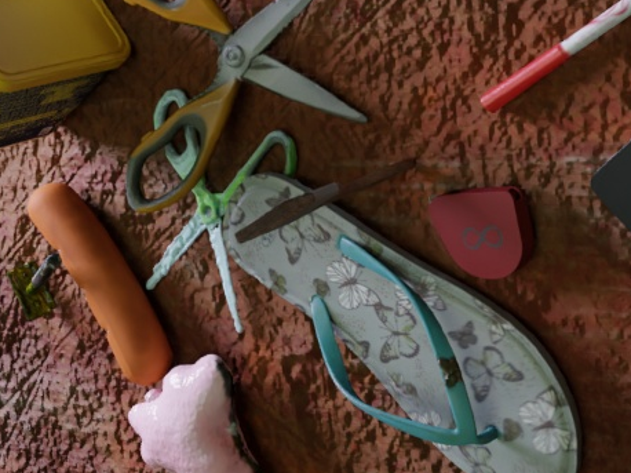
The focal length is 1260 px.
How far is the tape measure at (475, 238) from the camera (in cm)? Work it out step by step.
Opposite edges: (431, 224), (533, 224)
True size parallel to the image plane: about 5.9 cm
Size in pixels = 533 - 431 = 102 px
Depth = focal length * true size / size in pixels = 1260 * 5.9 / 102 = 72.9 cm
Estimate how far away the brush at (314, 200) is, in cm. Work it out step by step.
Opposite edges: (234, 237), (412, 158)
True size parallel to the image plane: about 11.0 cm
Size in pixels = sqrt((412 - 234)^2 + (237 - 158)^2) = 195 px
Depth = focal length * true size / size in pixels = 1260 * 11.0 / 195 = 71.1 cm
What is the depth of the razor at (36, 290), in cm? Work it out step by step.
Opposite edges: (49, 253), (49, 316)
True size parallel to the image plane: about 4.6 cm
Size in pixels = 316 - 253 = 63 px
Depth = focal length * true size / size in pixels = 1260 * 4.6 / 63 = 92.0 cm
